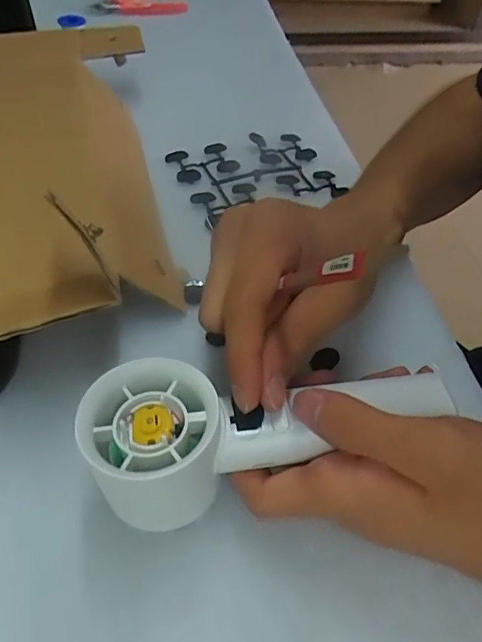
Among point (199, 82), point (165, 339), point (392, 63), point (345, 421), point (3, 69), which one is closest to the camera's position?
point (345, 421)

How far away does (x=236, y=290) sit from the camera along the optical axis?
0.206 meters

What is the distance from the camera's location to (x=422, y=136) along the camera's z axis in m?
0.338

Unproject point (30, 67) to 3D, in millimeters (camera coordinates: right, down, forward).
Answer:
(-174, -210, 418)

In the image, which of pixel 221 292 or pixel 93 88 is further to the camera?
pixel 93 88

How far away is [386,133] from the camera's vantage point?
222.9 centimetres

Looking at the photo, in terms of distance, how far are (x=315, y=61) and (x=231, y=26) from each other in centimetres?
156.3

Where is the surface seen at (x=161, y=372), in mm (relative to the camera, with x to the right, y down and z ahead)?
(-34, 22, 219)

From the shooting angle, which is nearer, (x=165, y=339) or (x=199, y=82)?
(x=165, y=339)

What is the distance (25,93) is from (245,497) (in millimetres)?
402

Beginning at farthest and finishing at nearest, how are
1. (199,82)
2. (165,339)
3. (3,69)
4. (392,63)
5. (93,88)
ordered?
(392,63), (199,82), (93,88), (3,69), (165,339)

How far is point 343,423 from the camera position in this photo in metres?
0.196

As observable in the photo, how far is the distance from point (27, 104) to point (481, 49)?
2.539 meters

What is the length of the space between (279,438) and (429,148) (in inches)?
8.59

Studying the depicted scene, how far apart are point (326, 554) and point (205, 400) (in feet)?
0.287

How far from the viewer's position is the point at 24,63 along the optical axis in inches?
16.24

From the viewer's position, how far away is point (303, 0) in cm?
225.6

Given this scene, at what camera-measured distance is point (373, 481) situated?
0.606 feet

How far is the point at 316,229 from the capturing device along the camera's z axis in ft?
0.738

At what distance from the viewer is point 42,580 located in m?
0.215

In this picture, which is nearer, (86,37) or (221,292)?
(221,292)

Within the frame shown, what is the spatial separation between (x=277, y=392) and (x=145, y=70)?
2.068 feet

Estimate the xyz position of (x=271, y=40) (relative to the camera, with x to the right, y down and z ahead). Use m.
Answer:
(0.051, -0.470, 0.849)
